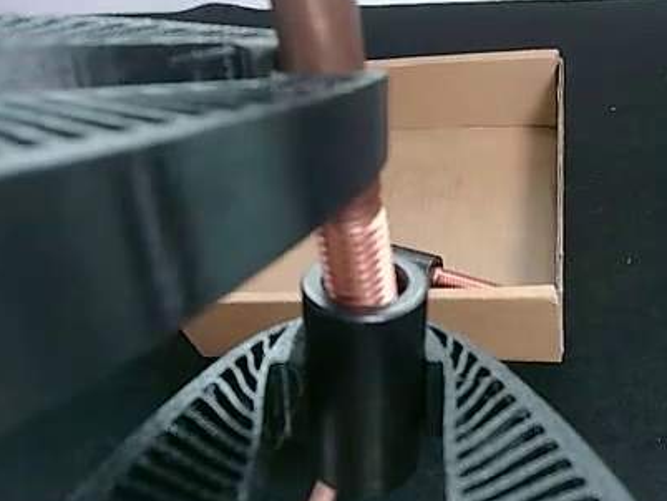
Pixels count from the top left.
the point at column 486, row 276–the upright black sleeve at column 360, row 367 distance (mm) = 221
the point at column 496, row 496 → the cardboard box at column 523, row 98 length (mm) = 314
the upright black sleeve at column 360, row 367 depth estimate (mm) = 114
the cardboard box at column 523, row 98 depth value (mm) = 375
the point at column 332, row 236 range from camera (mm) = 107
